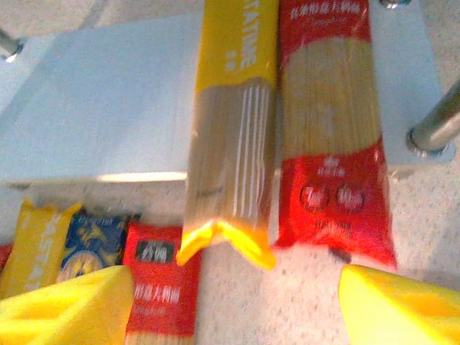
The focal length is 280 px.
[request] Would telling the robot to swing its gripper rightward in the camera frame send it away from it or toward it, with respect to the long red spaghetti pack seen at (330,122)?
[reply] toward it
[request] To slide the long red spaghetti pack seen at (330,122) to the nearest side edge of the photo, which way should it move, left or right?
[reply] right
